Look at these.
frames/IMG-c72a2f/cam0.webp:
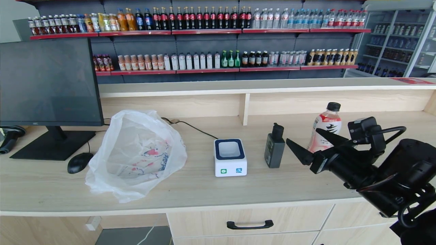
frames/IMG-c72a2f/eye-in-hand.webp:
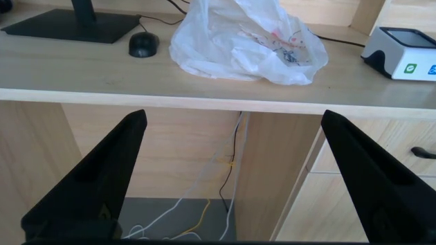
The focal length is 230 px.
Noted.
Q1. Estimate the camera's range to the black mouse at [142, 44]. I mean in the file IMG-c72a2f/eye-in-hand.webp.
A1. Around 415 mm.

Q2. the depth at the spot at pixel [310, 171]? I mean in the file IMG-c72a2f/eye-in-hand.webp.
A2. Roughly 418 mm.

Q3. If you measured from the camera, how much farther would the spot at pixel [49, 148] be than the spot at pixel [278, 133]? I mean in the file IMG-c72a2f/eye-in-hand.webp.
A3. 253 mm, approximately.

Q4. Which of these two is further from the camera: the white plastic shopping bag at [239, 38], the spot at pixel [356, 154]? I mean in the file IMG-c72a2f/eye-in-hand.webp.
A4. That's the white plastic shopping bag at [239, 38].

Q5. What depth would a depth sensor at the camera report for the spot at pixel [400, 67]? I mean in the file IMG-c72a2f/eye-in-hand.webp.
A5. 397 mm from the camera.

